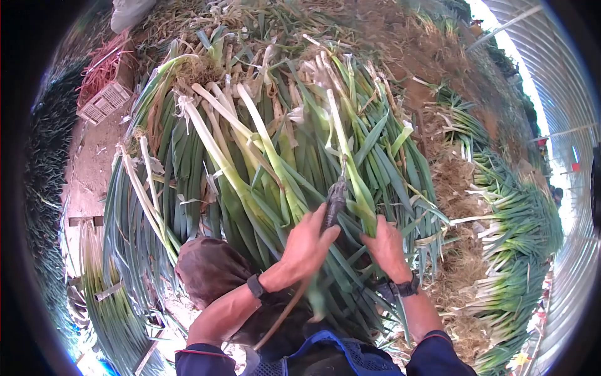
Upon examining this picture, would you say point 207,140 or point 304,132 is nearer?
point 207,140

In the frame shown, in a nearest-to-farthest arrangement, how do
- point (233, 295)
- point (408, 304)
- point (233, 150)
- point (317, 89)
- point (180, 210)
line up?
1. point (233, 295)
2. point (408, 304)
3. point (180, 210)
4. point (233, 150)
5. point (317, 89)

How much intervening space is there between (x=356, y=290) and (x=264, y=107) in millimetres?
612

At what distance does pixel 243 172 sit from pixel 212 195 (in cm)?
10.8

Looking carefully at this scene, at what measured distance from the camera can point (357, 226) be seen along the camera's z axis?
1.787 feet

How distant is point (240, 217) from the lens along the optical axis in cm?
46.2

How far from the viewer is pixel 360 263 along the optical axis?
52.3cm

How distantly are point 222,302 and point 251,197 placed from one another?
262 millimetres

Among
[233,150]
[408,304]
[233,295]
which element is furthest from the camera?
[233,150]

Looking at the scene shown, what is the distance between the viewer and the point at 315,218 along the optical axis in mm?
362

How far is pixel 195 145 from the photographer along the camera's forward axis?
45.4 cm

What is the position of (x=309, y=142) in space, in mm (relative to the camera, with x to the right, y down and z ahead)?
(-14, -147, 573)

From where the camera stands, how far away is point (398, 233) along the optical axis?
0.392 m

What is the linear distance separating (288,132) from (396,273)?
18.93 inches

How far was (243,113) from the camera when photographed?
562 millimetres

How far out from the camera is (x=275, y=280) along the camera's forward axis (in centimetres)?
29.6

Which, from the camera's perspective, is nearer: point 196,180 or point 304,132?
point 196,180

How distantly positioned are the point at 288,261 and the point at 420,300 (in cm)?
29.6

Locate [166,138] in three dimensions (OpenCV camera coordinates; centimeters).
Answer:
(-41.6, -14.8, 41.2)

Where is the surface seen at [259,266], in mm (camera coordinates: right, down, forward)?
(-147, 204, 479)

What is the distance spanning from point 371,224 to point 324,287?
0.642ft

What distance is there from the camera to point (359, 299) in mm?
439
